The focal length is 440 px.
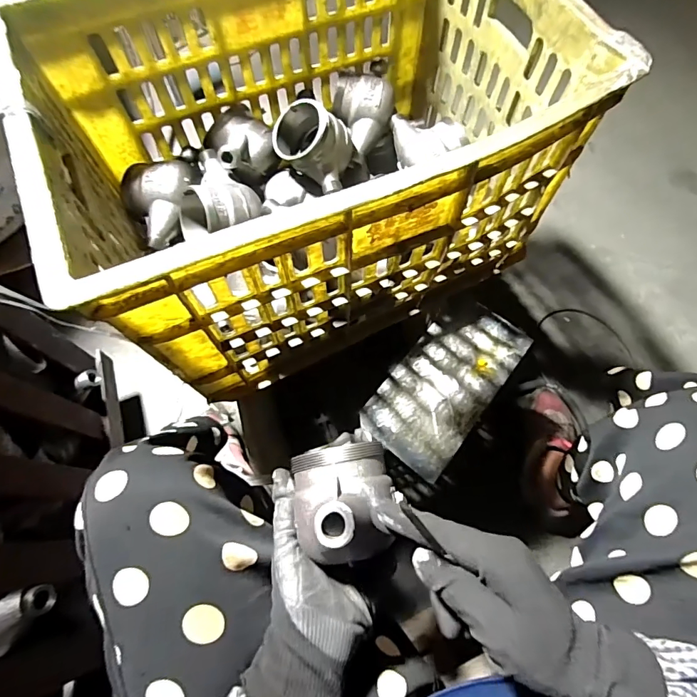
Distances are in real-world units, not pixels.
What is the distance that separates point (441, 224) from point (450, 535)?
10.19 inches

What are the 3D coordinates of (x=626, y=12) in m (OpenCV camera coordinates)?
(0.839, -1.020, 1.198)

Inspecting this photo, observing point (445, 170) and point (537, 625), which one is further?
point (445, 170)

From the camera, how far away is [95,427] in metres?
0.664

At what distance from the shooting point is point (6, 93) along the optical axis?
335 mm

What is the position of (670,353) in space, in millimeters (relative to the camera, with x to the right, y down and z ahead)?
(665, 4, 878)

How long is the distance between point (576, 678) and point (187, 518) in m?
0.274

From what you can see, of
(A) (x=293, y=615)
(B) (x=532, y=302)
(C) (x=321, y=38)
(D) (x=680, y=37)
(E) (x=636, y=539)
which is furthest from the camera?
(D) (x=680, y=37)

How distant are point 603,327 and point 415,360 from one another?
545 millimetres

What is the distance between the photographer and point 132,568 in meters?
0.337

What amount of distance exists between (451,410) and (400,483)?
0.867ft

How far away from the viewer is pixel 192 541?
34.4 centimetres

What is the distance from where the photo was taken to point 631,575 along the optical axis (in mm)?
377

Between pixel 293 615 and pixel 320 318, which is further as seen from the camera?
pixel 320 318

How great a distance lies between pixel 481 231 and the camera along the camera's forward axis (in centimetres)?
45.4

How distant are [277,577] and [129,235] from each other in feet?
1.292

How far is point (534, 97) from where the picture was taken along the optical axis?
46.5 centimetres

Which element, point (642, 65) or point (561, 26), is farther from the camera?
point (561, 26)

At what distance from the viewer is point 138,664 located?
32.9 centimetres

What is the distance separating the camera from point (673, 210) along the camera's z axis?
1.034 meters

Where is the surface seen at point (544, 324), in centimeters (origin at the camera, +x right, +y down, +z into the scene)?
(40.9, -5.6, 89.5)

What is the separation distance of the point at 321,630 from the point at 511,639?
13.1cm

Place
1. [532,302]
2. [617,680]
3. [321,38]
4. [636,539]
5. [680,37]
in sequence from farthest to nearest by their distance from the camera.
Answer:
[680,37] > [532,302] > [321,38] > [636,539] > [617,680]
